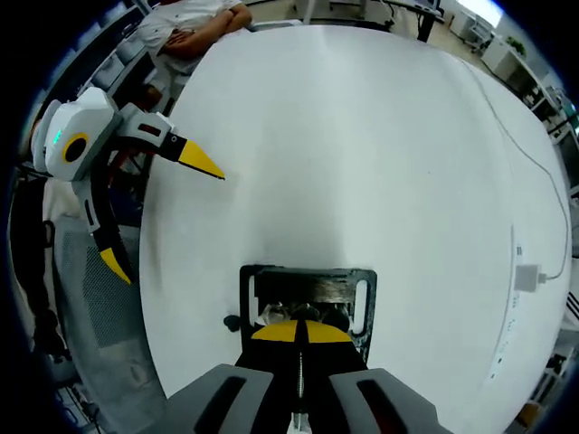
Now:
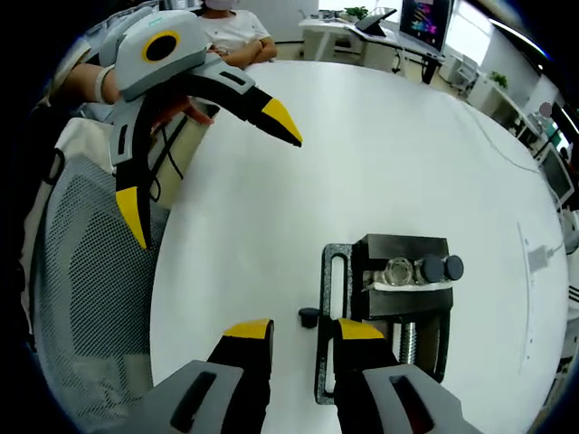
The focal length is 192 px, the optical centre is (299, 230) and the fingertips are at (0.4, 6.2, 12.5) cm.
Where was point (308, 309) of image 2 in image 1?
[231, 317]
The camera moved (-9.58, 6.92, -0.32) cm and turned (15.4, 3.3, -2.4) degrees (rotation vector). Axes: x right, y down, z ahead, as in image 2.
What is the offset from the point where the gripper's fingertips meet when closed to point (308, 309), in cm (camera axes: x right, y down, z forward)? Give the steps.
Same point in image 1: (231, 317)
Lens distortion: too large to triangulate
Estimated depth ≈ 15.2 cm
Right of the camera ≈ 0.7 cm
Down from the camera ≈ 6.7 cm
From the fingertips = (right, down, depth) - fingertips = (0.7, 6.7, 15.2) - (0.4, 6.2, 12.5) = (0.3, 0.5, 2.7) cm
Between the fingers? no
